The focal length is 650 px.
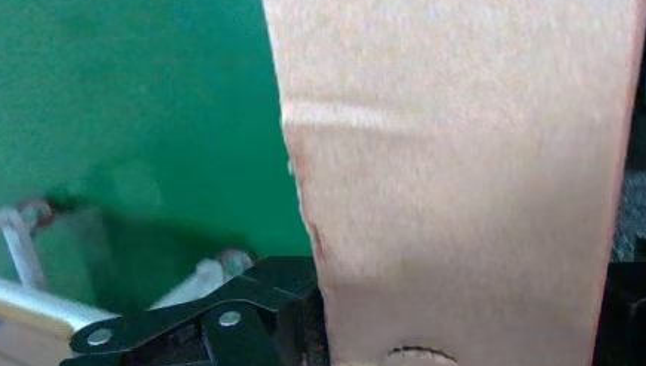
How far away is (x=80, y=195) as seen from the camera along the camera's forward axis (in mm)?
1316

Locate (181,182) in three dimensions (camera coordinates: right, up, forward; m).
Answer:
(-0.238, 0.000, 1.151)

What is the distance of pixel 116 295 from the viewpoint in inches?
56.71

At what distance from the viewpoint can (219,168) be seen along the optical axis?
1.09 meters

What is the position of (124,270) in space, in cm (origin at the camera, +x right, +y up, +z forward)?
(-40.3, -18.0, 137.8)

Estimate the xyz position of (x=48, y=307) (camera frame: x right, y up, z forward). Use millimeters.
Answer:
(-446, -205, 1111)

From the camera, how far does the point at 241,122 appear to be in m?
1.01

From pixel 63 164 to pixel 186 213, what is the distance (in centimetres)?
28.5

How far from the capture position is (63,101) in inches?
47.16

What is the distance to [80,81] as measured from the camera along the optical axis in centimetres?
114.7

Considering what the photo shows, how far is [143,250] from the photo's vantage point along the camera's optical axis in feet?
4.30

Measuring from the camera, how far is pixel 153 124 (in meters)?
1.11

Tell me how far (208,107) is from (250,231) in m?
0.23

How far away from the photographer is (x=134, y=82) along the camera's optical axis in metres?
1.09
